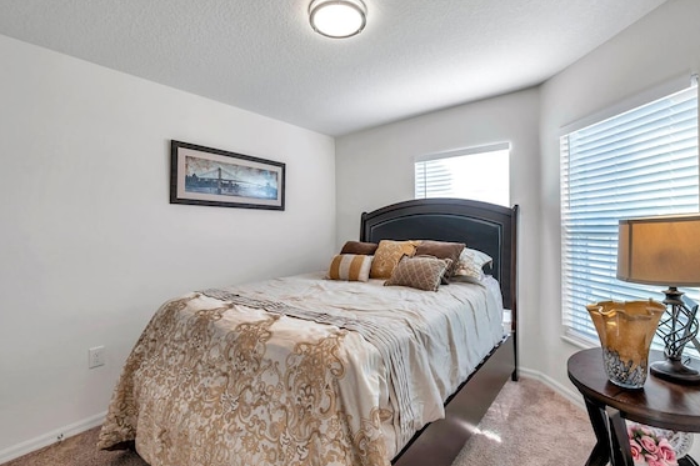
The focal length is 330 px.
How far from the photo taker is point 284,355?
4.07ft

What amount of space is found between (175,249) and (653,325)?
2947 millimetres

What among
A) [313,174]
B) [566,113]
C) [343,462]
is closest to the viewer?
[343,462]

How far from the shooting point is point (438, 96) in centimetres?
283

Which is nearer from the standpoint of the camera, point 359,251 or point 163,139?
point 163,139

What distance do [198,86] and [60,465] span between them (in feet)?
8.52

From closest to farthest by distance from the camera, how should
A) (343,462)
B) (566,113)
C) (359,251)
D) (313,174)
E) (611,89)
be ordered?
(343,462), (611,89), (566,113), (359,251), (313,174)

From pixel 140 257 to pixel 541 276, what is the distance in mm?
3139

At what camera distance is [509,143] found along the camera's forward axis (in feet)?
9.12

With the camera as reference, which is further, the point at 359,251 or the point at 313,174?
the point at 313,174

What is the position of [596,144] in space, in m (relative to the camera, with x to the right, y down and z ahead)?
(1.65, -0.59, 2.11)

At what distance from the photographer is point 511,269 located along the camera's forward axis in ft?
8.95

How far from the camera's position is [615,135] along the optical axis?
1975 mm

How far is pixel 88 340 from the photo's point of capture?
87.6 inches

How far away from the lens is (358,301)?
1930mm

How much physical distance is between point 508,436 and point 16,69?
364cm

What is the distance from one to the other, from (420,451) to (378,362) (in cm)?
47

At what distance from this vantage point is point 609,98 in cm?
199

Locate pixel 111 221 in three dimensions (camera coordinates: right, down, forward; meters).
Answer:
(-1.67, -0.08, 2.33)

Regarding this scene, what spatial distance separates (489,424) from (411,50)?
2.44 meters

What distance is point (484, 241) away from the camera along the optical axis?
287 centimetres

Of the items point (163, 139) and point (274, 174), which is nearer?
point (163, 139)

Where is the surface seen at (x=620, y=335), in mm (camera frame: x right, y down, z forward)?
(1023, 386, 1199)
